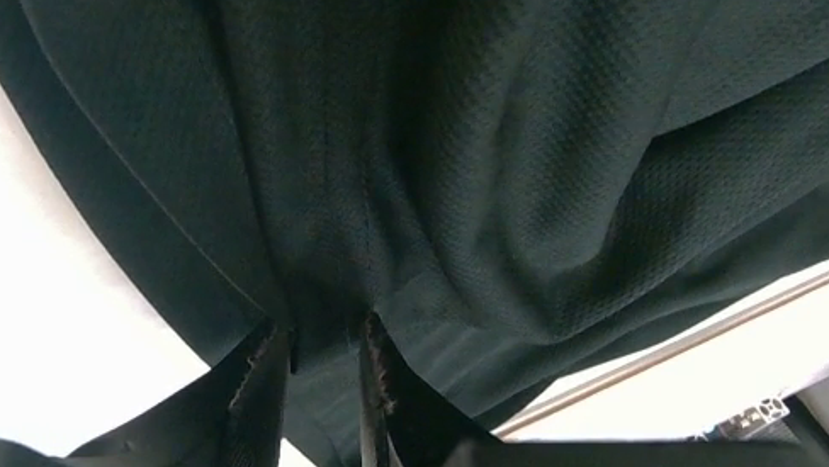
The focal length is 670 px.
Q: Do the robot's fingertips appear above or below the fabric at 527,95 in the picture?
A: In the picture, the robot's fingertips are below the fabric at 527,95.
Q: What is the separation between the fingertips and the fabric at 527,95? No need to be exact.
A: About 7cm from the fabric at 527,95.
